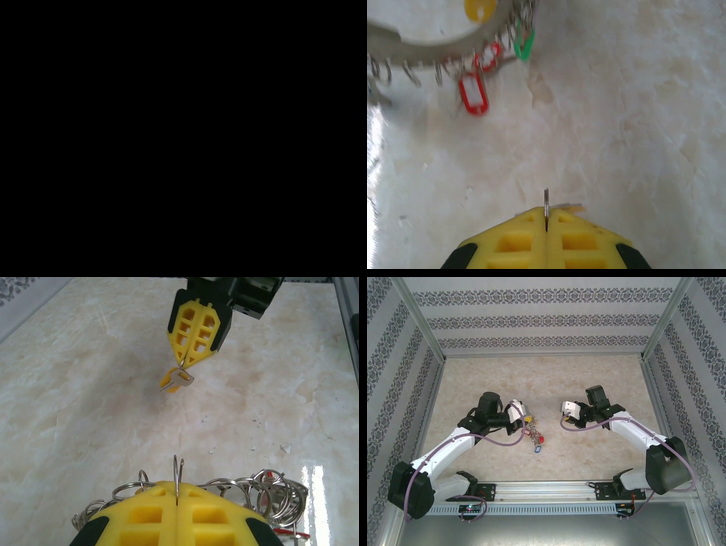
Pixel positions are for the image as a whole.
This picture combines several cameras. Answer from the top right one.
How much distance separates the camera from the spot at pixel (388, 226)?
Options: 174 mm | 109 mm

174 mm

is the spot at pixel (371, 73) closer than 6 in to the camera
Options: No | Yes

No

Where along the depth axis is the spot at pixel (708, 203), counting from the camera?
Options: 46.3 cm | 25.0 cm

25.0 cm

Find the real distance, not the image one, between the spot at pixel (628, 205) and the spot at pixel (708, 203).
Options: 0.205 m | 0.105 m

0.105 m

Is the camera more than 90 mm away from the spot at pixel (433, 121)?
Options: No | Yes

Yes

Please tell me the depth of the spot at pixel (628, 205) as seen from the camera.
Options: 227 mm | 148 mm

227 mm

